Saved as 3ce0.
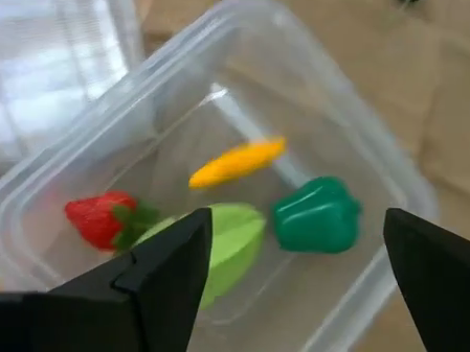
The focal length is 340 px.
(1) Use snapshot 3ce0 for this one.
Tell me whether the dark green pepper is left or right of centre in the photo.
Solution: Right.
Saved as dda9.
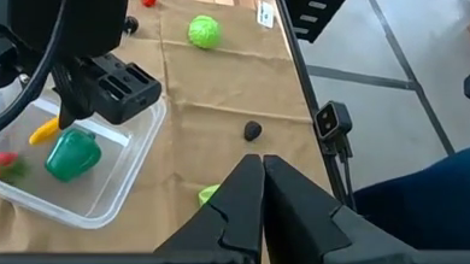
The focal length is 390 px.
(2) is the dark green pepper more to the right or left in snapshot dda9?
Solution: Left.
